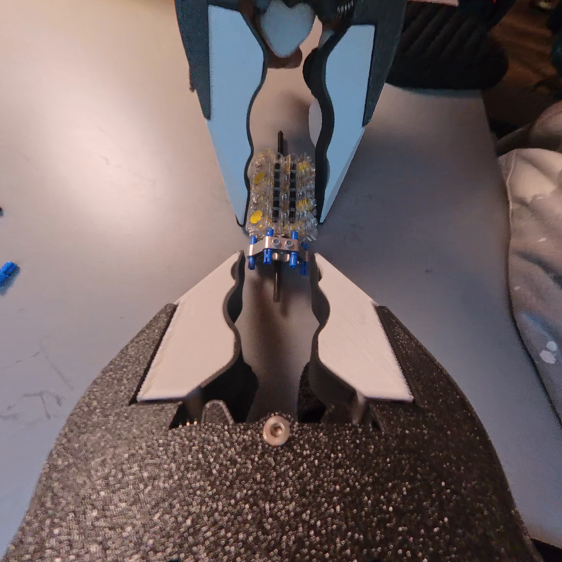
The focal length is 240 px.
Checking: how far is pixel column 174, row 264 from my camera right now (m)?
0.158
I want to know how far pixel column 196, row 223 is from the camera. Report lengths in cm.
17.0
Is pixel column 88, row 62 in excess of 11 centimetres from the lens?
Yes.
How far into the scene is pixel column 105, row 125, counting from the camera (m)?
0.185
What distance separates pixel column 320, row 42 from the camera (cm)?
12.9
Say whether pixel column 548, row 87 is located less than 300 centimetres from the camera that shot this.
Yes.
